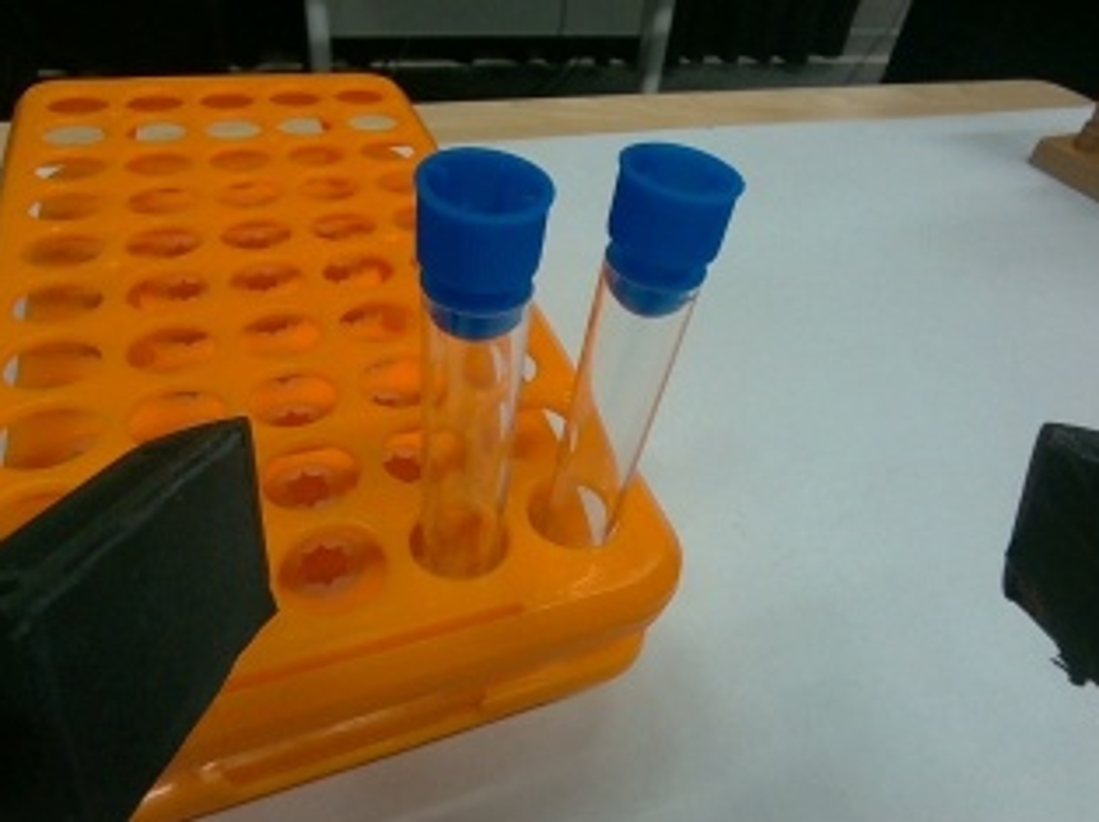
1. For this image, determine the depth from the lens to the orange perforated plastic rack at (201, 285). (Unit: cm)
18.7 cm
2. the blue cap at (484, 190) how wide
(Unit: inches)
0.6 in
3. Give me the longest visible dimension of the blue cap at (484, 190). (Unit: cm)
2.3 cm
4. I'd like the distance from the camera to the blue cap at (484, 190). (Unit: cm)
9.2 cm
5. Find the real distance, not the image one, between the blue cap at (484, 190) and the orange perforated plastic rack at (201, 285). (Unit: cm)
12.4 cm
